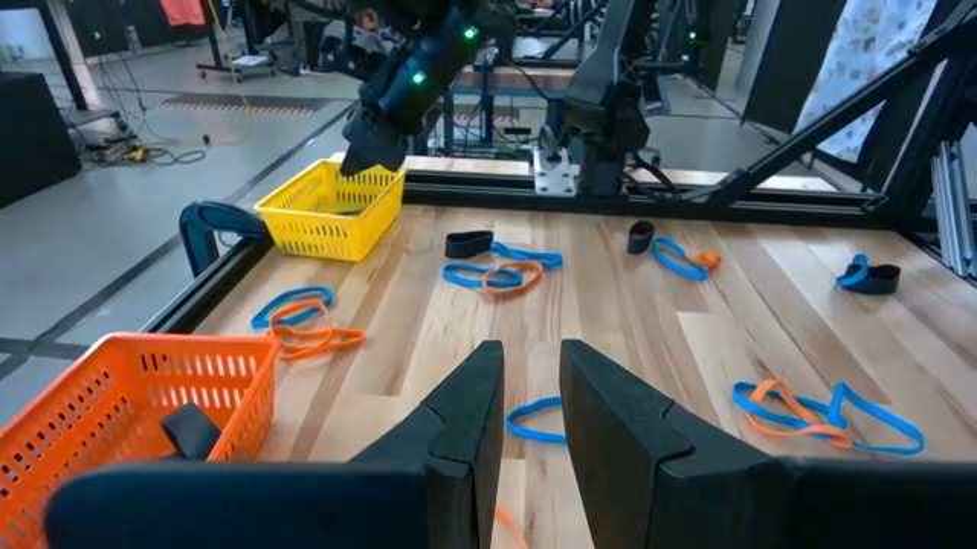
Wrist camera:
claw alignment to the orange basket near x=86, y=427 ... 24.7 centimeters to the left; 12.4 centimeters down
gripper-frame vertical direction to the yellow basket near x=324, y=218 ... down
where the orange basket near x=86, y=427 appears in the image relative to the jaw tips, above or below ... below
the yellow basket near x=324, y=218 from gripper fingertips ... 40.3 centimeters
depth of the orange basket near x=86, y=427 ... 28.5 centimeters
